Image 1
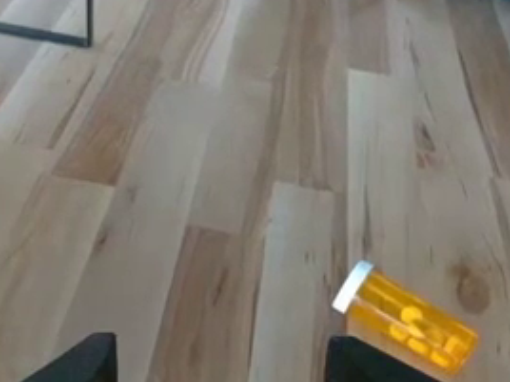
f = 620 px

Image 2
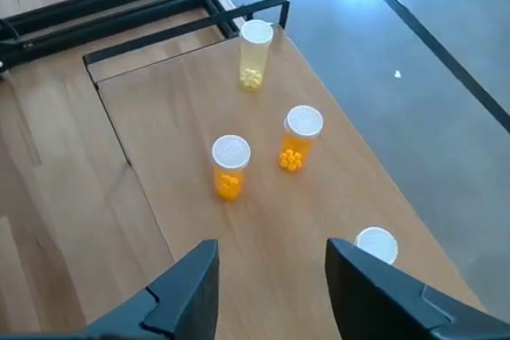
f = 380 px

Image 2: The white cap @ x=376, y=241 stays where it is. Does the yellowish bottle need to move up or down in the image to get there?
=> Down
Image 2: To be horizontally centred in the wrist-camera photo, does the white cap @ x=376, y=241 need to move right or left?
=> Left
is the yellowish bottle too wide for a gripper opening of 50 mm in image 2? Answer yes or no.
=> No
